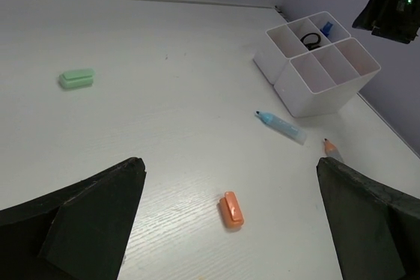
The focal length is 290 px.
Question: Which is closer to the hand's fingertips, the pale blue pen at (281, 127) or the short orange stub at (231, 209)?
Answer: the short orange stub

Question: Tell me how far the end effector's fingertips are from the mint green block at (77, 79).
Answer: 14 inches

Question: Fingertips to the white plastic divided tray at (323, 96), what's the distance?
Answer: 17 inches

